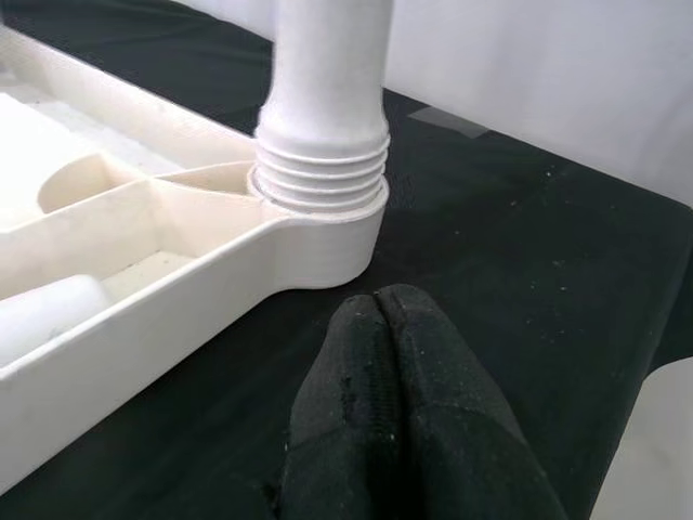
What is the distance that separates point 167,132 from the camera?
27.7cm

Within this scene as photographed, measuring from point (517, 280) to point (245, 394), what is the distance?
0.158 meters

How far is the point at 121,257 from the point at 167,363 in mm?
67

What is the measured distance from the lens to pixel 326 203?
0.182 m

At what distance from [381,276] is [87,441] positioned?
0.472ft

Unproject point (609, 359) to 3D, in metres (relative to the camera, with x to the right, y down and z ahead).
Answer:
(0.120, 0.046, 0.203)

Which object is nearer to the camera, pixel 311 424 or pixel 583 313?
pixel 311 424

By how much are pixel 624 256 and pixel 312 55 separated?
0.758 ft

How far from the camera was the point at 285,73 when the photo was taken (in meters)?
0.162

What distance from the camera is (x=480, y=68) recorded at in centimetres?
38.9

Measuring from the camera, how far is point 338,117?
16.6 cm

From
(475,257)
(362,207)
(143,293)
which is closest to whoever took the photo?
(143,293)

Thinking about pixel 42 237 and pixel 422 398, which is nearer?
pixel 422 398

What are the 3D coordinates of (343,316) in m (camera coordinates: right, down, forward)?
(-0.001, 0.011, 0.084)

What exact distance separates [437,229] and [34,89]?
0.345 m

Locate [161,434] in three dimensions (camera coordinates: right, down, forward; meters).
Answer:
(-0.065, 0.060, 0.151)

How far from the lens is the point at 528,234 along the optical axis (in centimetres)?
28.1

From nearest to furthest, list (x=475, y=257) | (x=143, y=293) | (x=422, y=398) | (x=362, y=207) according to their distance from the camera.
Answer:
(x=422, y=398)
(x=143, y=293)
(x=362, y=207)
(x=475, y=257)

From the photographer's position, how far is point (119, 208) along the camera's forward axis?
19.2 centimetres

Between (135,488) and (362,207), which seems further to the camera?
(362,207)

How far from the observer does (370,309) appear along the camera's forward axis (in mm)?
84

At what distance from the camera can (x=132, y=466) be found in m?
0.141

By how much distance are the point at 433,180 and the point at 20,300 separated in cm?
25.1
